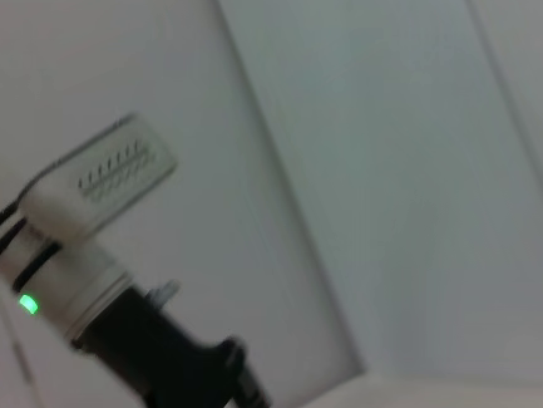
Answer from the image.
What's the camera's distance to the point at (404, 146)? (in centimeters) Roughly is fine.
80 centimeters.

